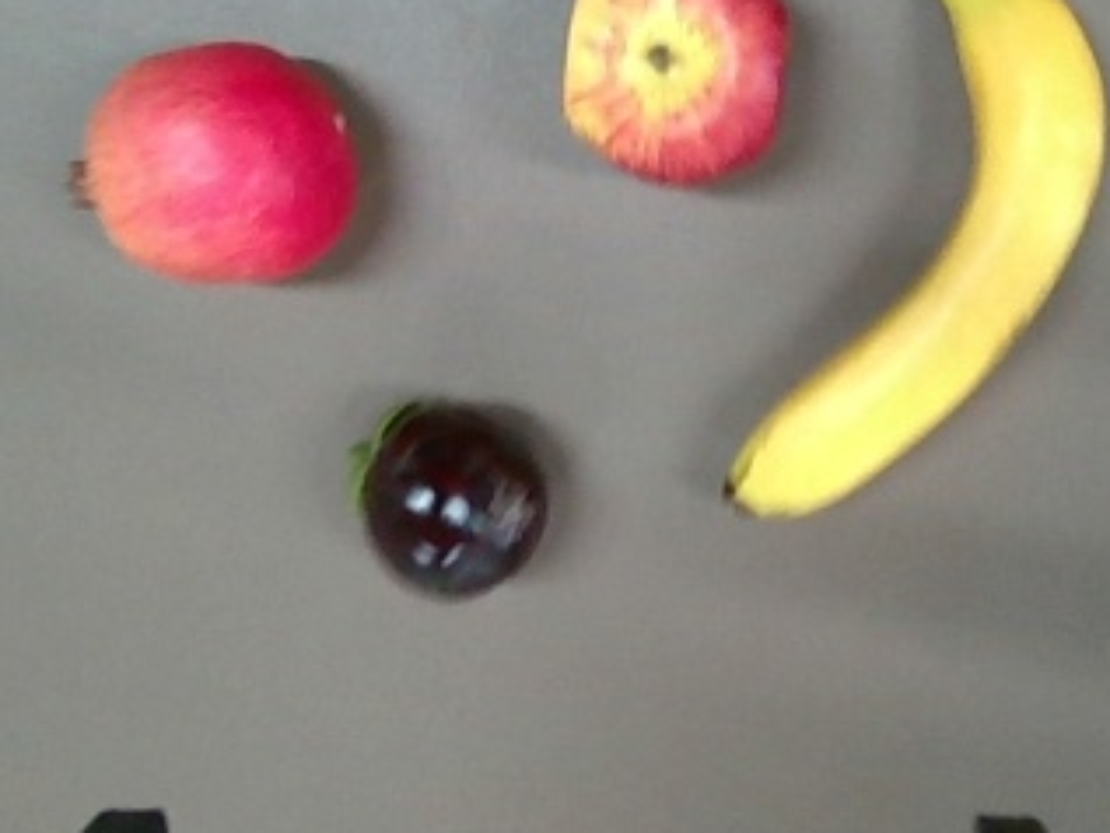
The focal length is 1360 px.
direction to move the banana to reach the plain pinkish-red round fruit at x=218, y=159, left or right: left
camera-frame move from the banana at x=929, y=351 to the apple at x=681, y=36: 7.6 centimetres left, 8.6 centimetres up and 3.6 centimetres back
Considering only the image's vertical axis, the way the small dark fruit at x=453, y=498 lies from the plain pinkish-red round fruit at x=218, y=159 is down.
